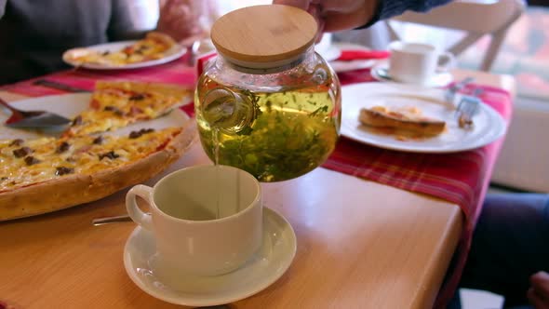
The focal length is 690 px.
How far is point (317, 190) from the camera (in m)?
0.72
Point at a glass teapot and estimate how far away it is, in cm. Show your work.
Position in the image: (267, 94)
Endpoints: (258, 6), (276, 180)
Size in the image = sqrt((276 - 258)**2 + (180 - 6)**2) = 175 px
Physical size ~ 15.7 cm
Depth = focal length * physical size / size in the image = 690 * 15.7 / 175 = 61.9 cm
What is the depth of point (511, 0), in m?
1.24
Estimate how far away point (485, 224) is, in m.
0.99
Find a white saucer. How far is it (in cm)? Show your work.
Position in the image: (217, 284)
Endpoints: (131, 278), (293, 256)
Size in the image = sqrt((293 - 131)**2 + (278 - 256)**2) = 163 px
Physical size ~ 13.3 cm
Depth = focal length * physical size / size in the image = 690 * 13.3 / 163 = 56.3 cm
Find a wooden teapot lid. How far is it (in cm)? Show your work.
Position in the image: (263, 35)
Endpoints: (211, 39), (316, 30)
Size in the image = sqrt((316 - 211)**2 + (39 - 30)**2) = 105 px
Physical size ~ 9.1 cm
Depth = focal length * physical size / size in the image = 690 * 9.1 / 105 = 59.8 cm
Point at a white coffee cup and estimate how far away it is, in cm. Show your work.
Position in the image: (199, 221)
Endpoints: (127, 212), (261, 223)
Size in the image = sqrt((261 - 127)**2 + (223 - 212)**2) = 134 px
Physical size ~ 10.9 cm
Depth = focal length * physical size / size in the image = 690 * 10.9 / 134 = 56.1 cm
